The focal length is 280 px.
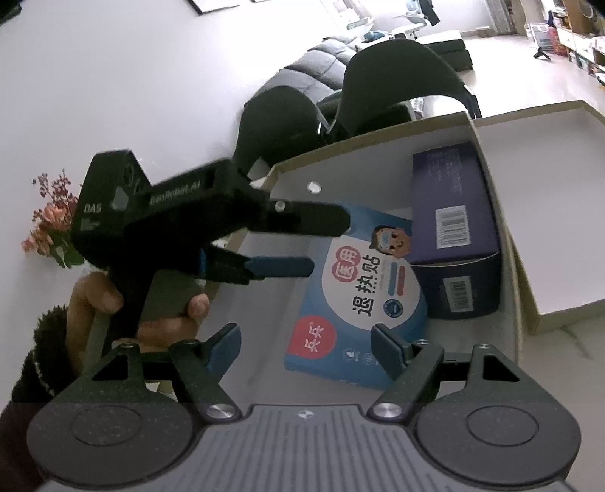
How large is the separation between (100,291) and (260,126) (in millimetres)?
1172

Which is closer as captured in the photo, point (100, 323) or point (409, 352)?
point (409, 352)

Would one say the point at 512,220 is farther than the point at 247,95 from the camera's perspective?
No

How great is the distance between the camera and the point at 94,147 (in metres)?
0.723

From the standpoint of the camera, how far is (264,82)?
149.0 cm

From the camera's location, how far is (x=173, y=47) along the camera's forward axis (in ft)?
3.139

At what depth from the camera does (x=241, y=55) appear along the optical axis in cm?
133.4

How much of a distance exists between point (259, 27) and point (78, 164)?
1619 mm

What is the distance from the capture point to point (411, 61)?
680 mm

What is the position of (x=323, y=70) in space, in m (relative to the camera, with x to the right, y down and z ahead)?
(0.135, -1.365, 1.687)

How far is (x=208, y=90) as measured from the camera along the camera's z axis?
1.152m

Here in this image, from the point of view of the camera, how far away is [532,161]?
252mm

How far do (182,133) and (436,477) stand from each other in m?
1.288

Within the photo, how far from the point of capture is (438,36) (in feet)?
6.659

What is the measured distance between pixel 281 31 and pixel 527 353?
2446mm

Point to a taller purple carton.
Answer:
(450, 223)

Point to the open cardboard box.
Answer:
(378, 151)

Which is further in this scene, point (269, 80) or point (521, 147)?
point (269, 80)

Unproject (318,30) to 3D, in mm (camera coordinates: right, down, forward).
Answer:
(148, -2383, 2182)
